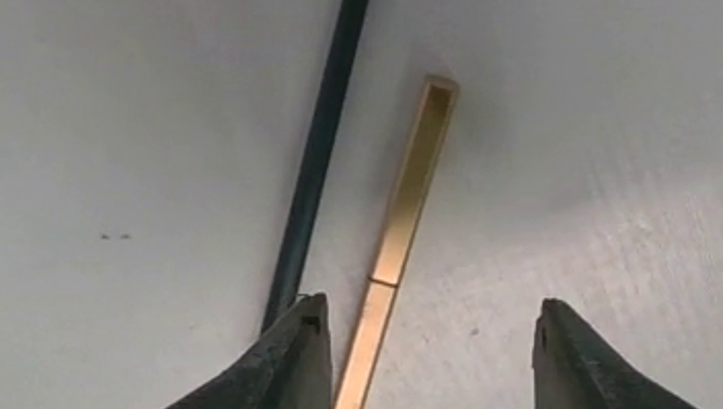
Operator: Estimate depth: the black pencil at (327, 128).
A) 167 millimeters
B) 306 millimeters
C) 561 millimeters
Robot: A
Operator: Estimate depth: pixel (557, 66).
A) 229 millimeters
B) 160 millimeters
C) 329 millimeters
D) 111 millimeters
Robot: B
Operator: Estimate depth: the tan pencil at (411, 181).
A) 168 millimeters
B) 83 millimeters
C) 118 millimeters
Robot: A
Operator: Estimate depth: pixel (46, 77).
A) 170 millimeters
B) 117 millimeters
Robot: A
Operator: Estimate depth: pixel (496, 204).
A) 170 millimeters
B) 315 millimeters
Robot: A
